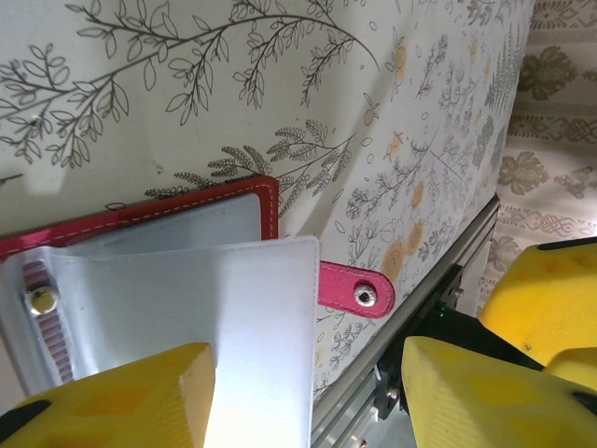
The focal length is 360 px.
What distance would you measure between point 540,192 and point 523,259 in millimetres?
498

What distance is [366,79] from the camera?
0.176m

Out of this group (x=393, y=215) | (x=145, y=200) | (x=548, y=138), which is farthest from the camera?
(x=548, y=138)

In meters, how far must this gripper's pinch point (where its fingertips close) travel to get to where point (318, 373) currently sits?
0.135

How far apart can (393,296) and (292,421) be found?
0.064 metres

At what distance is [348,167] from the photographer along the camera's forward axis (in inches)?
7.19

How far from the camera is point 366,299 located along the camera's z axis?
0.502ft

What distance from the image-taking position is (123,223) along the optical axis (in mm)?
95

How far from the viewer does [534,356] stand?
0.128 metres

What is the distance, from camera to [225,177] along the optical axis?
0.122 meters

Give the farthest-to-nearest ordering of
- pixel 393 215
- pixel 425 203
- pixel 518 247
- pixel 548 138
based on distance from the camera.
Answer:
1. pixel 518 247
2. pixel 548 138
3. pixel 425 203
4. pixel 393 215

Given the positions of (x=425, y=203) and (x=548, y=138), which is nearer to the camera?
(x=425, y=203)

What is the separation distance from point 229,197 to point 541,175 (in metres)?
0.564

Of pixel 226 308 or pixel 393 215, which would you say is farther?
pixel 393 215

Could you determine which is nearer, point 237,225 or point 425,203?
point 237,225

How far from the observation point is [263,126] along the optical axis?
0.129m

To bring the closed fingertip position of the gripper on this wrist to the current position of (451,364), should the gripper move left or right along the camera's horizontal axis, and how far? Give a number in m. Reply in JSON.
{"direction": "right", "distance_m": 0.029}

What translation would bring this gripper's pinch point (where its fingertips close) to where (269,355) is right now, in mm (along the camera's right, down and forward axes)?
(-11, 1, 3)

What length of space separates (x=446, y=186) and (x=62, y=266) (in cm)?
31.0

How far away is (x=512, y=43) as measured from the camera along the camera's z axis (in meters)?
0.390

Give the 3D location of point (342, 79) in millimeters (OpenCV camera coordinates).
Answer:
(18, -64, 160)

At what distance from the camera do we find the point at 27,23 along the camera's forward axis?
2.82 inches

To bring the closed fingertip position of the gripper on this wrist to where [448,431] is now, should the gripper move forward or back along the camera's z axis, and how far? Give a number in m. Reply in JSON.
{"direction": "back", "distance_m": 0.028}

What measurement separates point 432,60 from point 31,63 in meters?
0.223

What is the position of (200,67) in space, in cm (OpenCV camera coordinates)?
(-2.9, -4.5, 10.4)

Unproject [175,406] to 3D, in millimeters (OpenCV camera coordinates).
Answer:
(-24, 35, 69)

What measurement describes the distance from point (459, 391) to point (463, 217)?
0.381m
